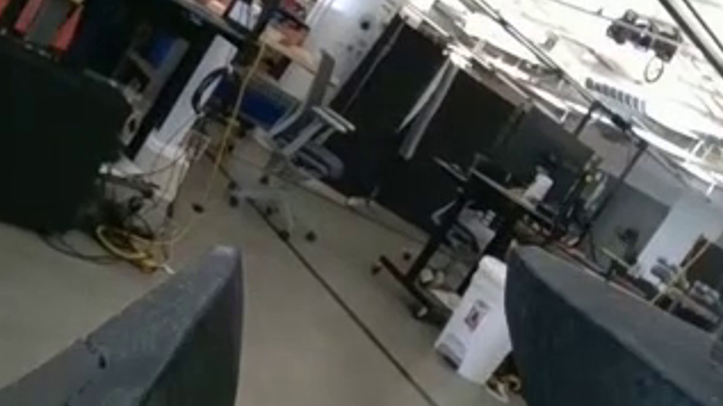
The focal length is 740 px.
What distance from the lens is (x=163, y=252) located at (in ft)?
10.850

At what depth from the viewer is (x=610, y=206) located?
218.46 inches

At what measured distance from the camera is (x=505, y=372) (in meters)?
4.680

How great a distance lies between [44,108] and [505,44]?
3.988 meters

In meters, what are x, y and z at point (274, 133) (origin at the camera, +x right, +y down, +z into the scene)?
(-0.596, -0.475, 4.998)

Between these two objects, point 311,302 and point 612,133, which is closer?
point 311,302

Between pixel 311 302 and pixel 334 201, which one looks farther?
pixel 334 201

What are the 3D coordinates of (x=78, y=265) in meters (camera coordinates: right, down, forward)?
(-1.061, 0.235, 2.720)

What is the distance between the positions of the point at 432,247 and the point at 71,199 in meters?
3.050

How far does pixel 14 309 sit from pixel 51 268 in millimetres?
382

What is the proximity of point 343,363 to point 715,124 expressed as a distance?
348.7 cm

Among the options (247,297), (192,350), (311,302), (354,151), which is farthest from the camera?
(354,151)

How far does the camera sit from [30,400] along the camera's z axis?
2.45 inches

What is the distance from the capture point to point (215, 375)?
87 millimetres

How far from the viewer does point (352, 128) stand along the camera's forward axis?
5377 mm

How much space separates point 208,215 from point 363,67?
6.273 feet

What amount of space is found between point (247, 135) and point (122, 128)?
107.98 inches

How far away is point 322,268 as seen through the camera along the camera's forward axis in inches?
183.74

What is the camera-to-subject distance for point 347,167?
5.641m

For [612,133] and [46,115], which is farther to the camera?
[612,133]

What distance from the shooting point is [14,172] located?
2.551m

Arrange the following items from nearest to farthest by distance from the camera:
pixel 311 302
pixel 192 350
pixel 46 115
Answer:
pixel 192 350
pixel 46 115
pixel 311 302

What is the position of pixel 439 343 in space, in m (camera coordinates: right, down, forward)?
(0.465, 0.855, 4.660)
